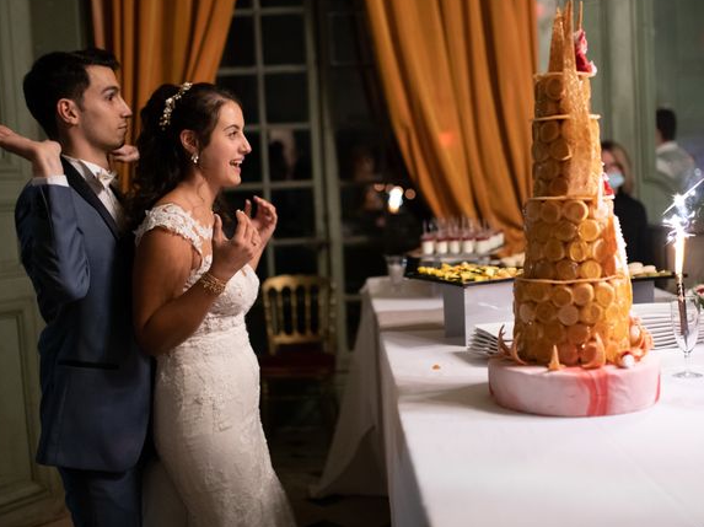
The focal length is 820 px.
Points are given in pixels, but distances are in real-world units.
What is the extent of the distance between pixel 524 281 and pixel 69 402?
43.3 inches

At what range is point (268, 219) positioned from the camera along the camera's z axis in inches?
88.6

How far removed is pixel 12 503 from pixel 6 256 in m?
1.09

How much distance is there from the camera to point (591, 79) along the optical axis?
4682mm

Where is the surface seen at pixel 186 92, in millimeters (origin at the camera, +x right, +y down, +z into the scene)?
(-444, -457, 2208)

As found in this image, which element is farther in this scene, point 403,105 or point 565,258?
point 403,105

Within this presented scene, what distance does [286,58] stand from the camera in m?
5.03

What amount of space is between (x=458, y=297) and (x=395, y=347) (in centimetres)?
25

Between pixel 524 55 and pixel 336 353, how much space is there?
2.08 meters

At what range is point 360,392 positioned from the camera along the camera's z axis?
144 inches

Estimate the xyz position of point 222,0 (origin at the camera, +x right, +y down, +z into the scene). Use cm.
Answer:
(-73, -149, 467)

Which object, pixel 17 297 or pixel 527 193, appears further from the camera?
pixel 527 193

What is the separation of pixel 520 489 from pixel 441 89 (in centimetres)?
363

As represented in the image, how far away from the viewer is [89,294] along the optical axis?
1984mm

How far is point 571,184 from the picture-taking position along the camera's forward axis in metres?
1.80

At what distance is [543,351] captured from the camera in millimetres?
1801

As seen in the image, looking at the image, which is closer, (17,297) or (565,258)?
(565,258)

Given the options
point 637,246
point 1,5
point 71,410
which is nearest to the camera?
point 71,410

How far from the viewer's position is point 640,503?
1257 mm

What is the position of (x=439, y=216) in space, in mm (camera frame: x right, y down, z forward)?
(501, -268, 4728)

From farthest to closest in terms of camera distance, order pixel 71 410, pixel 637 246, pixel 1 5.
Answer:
pixel 637 246, pixel 1 5, pixel 71 410

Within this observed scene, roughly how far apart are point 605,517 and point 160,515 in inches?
51.4

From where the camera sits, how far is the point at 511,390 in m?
1.77
